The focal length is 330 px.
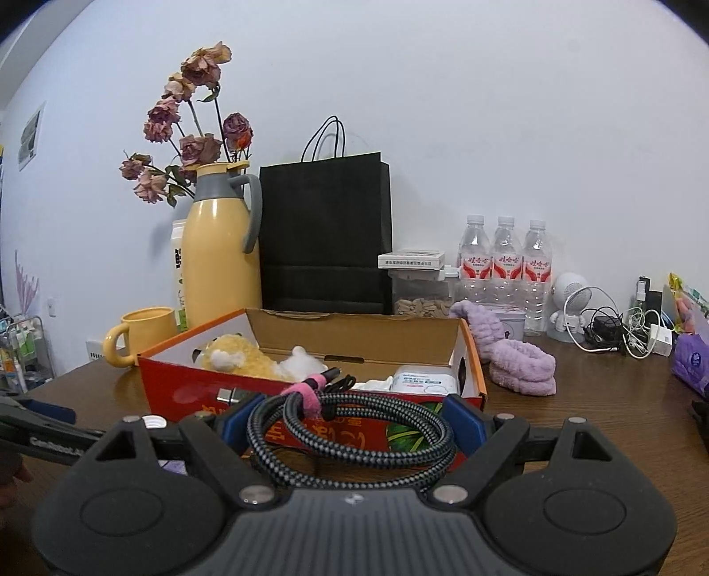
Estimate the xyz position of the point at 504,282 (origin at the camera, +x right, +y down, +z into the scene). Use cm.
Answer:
(27.4, -7.0, 56.1)

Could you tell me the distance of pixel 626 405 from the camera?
288 millimetres

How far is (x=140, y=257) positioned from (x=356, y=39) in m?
0.844

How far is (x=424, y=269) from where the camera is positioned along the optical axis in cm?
49.0

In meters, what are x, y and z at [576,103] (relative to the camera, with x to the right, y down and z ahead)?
(0.468, -0.456, 0.462)

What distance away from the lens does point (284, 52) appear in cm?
58.6

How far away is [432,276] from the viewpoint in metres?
0.505

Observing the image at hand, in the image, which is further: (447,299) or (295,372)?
(447,299)

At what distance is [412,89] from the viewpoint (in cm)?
55.3

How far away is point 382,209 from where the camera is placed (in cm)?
52.7

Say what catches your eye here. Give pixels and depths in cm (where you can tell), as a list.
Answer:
- red box [472, 354]: 29.0 cm
- coiled braided cable [349, 437]

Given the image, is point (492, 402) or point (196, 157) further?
point (196, 157)

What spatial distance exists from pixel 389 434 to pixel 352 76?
0.703 meters

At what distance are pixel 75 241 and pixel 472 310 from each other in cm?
138.2

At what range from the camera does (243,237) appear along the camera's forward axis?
1.587 ft

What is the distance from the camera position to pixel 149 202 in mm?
536

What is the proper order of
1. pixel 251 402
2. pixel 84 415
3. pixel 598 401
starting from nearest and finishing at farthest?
pixel 251 402, pixel 84 415, pixel 598 401

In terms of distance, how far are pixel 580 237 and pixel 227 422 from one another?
2.279ft
